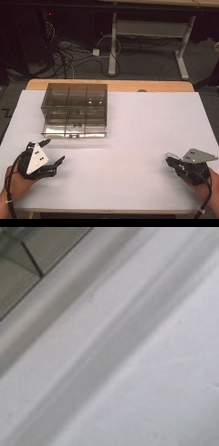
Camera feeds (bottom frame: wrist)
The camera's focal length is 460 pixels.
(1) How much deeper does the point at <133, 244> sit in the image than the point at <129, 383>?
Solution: 4.2 centimetres.
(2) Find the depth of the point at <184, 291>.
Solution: 18.0 centimetres.
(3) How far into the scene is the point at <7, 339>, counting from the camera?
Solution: 19.6 centimetres.
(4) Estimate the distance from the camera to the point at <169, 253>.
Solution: 19.5 centimetres.
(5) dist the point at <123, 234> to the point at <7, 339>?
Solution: 7.2 centimetres.
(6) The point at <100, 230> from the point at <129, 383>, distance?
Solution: 8.9 centimetres.
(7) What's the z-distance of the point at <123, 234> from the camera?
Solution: 21.3 centimetres.
